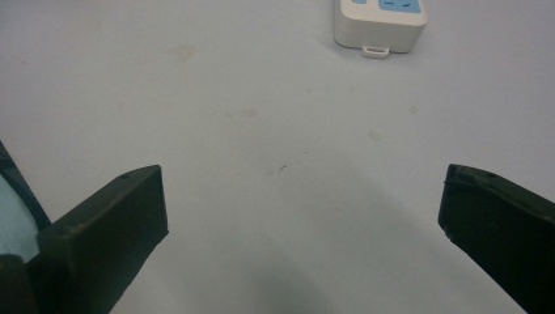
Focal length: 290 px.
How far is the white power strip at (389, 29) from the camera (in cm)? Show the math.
Real size ≈ 7.1 cm
Edges: (334, 29), (422, 29)
Size in the image = 422 − 334 = 88 px
Distance from the camera = focal length × real size / size in the image = 290 × 7.1 / 88 = 23.4 cm
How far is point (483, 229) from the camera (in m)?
0.075
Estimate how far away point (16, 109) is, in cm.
20.2
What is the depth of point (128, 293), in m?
0.145
